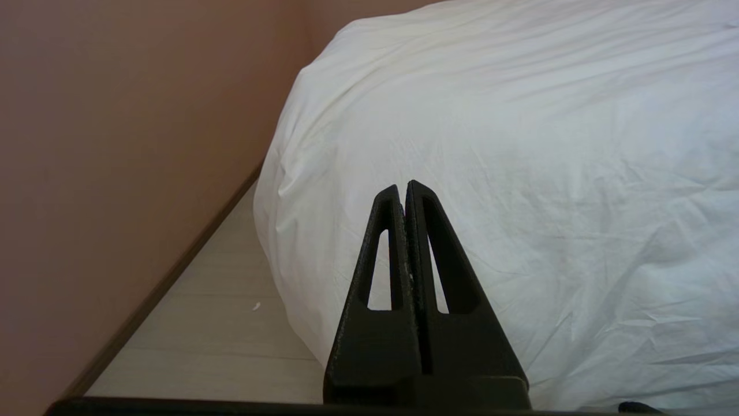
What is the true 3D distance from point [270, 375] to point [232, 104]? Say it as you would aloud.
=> forty-five inches
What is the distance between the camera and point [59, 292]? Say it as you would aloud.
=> thirty-three inches
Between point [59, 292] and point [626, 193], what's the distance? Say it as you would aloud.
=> forty-four inches
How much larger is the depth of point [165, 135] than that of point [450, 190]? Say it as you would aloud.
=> thirty-one inches
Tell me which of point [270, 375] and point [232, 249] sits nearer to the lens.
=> point [270, 375]
